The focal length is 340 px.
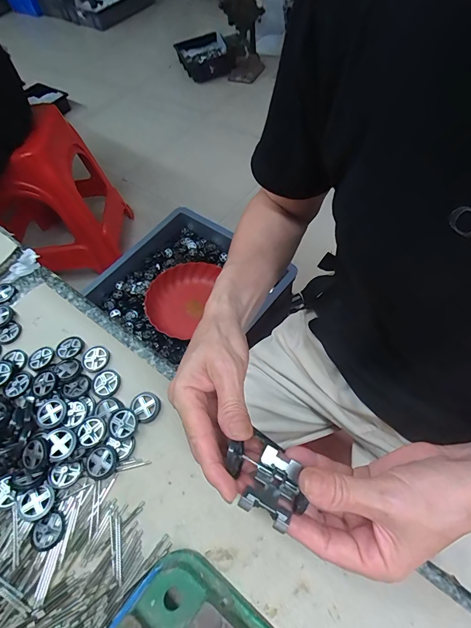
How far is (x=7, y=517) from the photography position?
0.917ft

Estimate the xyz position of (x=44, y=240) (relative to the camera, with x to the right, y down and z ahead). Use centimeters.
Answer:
(-80.1, -30.9, 143.0)

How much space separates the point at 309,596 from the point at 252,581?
40 millimetres

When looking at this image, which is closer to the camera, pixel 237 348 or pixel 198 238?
pixel 237 348

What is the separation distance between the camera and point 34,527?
27.1 centimetres

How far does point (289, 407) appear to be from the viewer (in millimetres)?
502

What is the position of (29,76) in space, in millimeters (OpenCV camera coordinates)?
(-1029, -1190, 1708)

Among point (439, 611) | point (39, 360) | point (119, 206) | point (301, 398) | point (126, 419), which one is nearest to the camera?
point (439, 611)

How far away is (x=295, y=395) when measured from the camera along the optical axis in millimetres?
494

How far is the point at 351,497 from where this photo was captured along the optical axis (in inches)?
7.84

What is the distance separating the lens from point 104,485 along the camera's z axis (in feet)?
0.942

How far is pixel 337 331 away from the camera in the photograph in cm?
42.4

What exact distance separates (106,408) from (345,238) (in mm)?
313

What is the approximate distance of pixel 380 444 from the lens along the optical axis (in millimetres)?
408

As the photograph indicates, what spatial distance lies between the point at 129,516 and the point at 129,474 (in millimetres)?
31

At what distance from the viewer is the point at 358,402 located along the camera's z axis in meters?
0.405

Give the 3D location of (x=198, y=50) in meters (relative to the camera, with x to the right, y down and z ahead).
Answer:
(-0.222, -1.581, 2.050)

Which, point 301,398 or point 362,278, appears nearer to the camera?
point 362,278

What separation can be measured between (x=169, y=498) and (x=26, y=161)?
103.4cm

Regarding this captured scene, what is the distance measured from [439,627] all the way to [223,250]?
0.863 m

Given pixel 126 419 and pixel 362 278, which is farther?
pixel 362 278

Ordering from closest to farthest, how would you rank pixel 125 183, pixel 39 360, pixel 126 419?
pixel 126 419 < pixel 39 360 < pixel 125 183

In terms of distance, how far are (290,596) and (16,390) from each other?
29.5 centimetres
